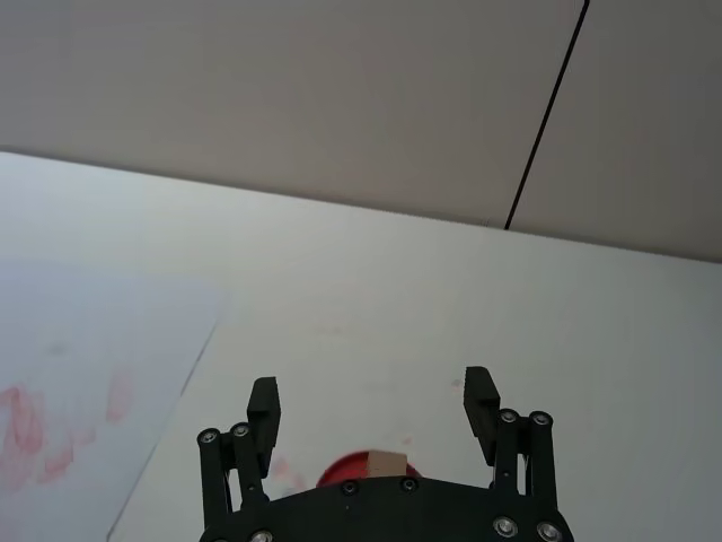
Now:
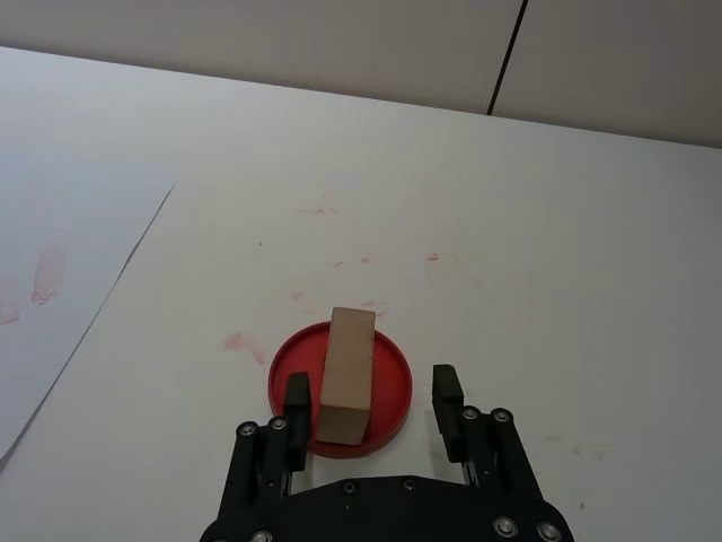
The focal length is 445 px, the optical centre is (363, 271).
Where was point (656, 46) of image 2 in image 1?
[657, 174]
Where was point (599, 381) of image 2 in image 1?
[614, 513]
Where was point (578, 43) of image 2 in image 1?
[586, 170]
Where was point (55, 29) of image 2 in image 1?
[128, 153]
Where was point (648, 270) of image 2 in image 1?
[659, 393]
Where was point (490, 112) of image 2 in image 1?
[507, 226]
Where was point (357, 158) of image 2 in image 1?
[387, 277]
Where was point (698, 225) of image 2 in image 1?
[708, 344]
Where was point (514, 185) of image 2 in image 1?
[531, 304]
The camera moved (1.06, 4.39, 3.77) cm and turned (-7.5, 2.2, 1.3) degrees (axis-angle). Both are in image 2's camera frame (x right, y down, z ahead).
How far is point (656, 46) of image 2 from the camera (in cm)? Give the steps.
In image 1: (657, 174)
Lens distortion: small
Corrected for the turn = (657, 174) rotated by (7.5, -2.2, -1.3) degrees = (641, 107)
Parallax in y = 107 - 46 = 61 px
Pixels from centre = 107 - 271 = -164 px
Depth = (focal length × move down - pixels from centre × move ahead) / parallax = (445 × 4.39 - (-164) × 3.77) / 61 = (1953.55 - (-618.28)) / 61 = 2571.83 / 61 = 42.2 cm
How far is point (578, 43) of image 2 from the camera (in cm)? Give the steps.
In image 1: (586, 170)
Lens distortion: small
Corrected for the turn = (586, 170) rotated by (7.5, -2.2, -1.3) degrees = (570, 104)
Parallax in y = 104 - 43 = 61 px
Pixels from centre = 104 - 271 = -167 px
Depth = (focal length × move down - pixels from centre × move ahead) / parallax = (445 × 4.39 - (-167) × 3.77) / 61 = (1953.55 - (-629.59)) / 61 = 2583.14 / 61 = 42.3 cm
